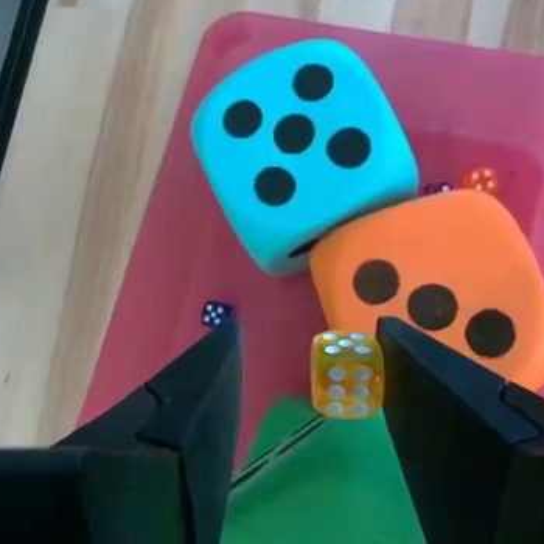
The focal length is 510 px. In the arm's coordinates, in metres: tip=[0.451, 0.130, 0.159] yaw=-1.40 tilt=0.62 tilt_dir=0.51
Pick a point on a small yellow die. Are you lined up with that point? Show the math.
Small yellow die: at (347, 372)
Spot straight below the gripper: (318, 349)
Gap right in the picture ≈ 0.006 m
Gap up in the picture ≈ -0.005 m
Picture right, in the arm's axes = (cos(yaw), sin(yaw)) = (cos(-1.40), sin(-1.40)) = (0.170, -0.985)
Picture up, in the arm's axes = (-sin(yaw), cos(yaw)) = (0.985, 0.170)
Move = gap right · picture right + gap up · picture up = 0.006 · (0.170, -0.985) + (-0.005) · (0.985, 0.170) = (-0.004, -0.007) m
Target = tip + move = (0.451, 0.130) + (-0.004, -0.007) = (0.447, 0.123) m
Length of the move = √((-0.004)² + (-0.007)²) = 0.008 m
Lined up (within 0.02 m)? 0.008 < 0.02, so yes
